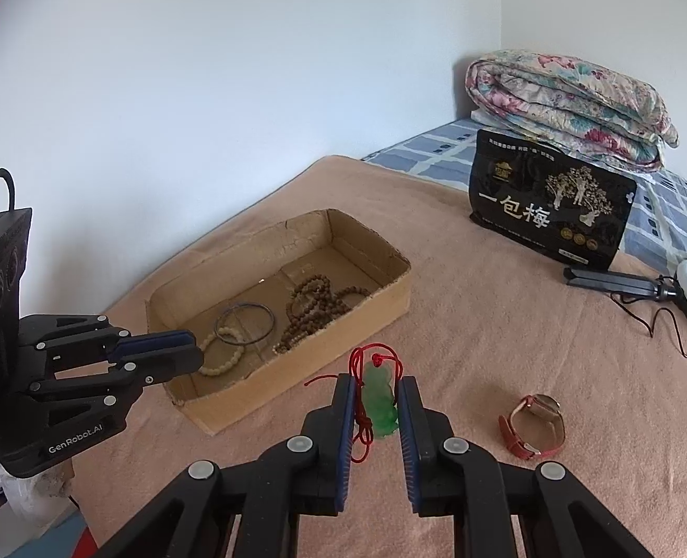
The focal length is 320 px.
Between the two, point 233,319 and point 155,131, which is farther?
point 155,131

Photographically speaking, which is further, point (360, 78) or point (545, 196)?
point (360, 78)

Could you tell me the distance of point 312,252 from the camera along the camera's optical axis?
1.422 ft

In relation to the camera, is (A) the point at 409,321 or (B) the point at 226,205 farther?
(B) the point at 226,205

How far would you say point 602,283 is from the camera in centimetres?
32.3

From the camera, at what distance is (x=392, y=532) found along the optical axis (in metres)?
0.18

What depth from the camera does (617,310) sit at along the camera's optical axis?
0.30 metres

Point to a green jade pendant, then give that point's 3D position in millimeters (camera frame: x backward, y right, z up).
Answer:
(380, 401), at (-114, 14, -46)

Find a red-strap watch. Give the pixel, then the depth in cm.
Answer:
[533,425], 22.8 cm

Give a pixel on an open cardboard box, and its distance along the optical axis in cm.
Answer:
[369, 302], 28.2 cm

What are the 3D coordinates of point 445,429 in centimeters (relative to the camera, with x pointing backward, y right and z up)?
(-8.5, 3.0, -4.5)

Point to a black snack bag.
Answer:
(552, 208)

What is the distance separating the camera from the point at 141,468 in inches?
9.16

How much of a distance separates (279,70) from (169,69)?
0.691ft

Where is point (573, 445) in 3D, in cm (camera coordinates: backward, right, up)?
(-20.2, 20.2, -14.7)

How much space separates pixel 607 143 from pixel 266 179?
99.9 centimetres

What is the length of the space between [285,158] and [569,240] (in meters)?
0.52

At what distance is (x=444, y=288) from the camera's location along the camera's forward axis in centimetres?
36.9

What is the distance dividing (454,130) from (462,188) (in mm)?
483

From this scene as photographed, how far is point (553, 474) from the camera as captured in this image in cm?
5.6

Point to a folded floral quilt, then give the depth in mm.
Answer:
(567,104), 718 mm

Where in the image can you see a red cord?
(364, 428)

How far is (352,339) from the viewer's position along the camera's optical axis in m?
0.31
